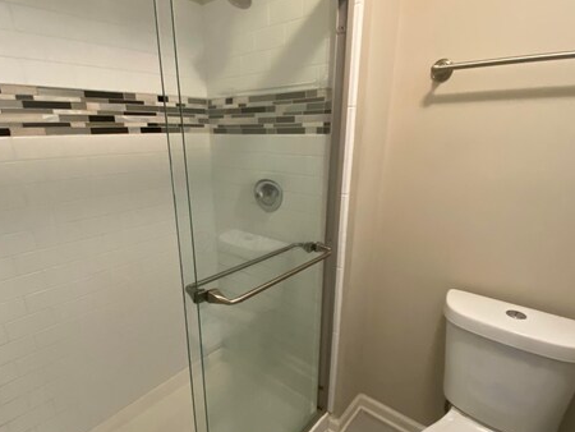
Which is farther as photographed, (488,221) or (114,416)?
(114,416)

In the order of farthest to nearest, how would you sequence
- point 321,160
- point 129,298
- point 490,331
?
point 129,298 > point 321,160 > point 490,331

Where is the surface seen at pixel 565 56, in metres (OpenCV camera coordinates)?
(0.74, -0.42, 0.98)

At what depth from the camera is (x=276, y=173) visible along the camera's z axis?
135 cm

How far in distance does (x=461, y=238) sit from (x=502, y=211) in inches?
6.2

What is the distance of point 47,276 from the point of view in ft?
4.16

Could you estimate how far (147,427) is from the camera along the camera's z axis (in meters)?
1.54

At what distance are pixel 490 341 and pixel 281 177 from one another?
914 millimetres

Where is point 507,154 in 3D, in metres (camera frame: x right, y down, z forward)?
(0.71, -0.19, 1.15)

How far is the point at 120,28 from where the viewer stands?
54.7 inches

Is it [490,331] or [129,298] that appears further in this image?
[129,298]

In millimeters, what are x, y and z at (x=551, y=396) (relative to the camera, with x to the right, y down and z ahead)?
(790, 548, 1010)

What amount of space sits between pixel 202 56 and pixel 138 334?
1301 millimetres

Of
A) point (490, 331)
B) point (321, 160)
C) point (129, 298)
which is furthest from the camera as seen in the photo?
point (129, 298)

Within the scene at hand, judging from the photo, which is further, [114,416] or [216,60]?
[114,416]

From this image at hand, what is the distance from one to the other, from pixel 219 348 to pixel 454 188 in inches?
39.7

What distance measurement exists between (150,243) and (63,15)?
950 mm

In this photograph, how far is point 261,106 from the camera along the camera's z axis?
128 centimetres

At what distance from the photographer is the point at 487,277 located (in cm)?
124

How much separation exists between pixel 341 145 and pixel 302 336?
83 centimetres

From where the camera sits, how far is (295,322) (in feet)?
4.67

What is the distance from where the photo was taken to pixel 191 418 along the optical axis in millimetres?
1598

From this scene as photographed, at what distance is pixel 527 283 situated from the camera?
117cm
